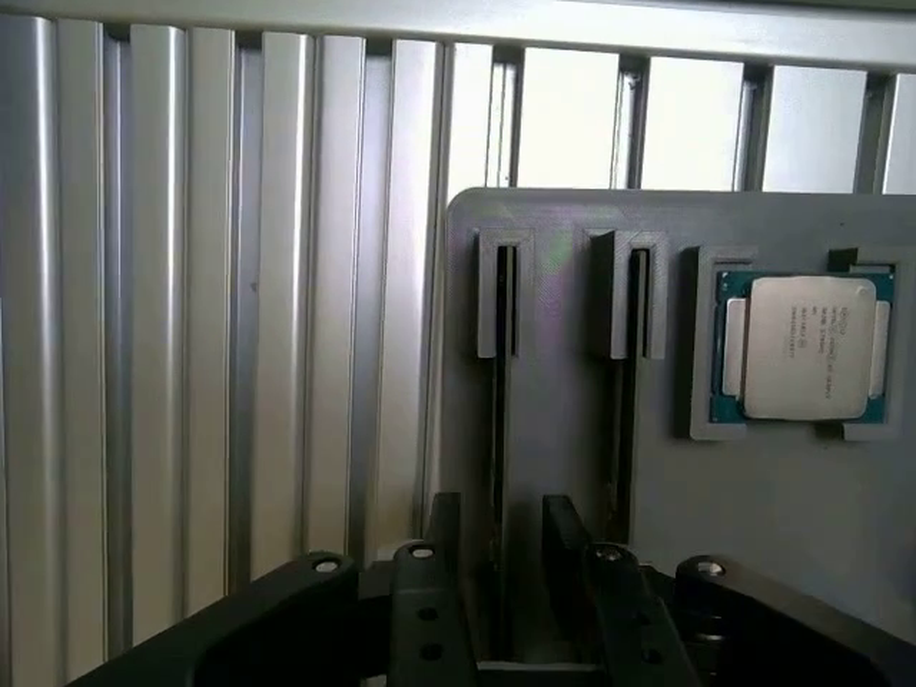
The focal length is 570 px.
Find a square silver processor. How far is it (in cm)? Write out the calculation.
Location: (809, 322)
Edges: (806, 419), (813, 276)
Size in the image = √((813 − 806)² + (419 − 276)²) = 143 px
Physical size ≈ 4.2 cm
Distance = focal length × physical size ÷ size in the image = 570 × 4.2 ÷ 143 = 16.7 cm
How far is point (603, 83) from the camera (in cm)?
17.6
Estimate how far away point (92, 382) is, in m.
0.180
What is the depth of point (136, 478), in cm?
18.3
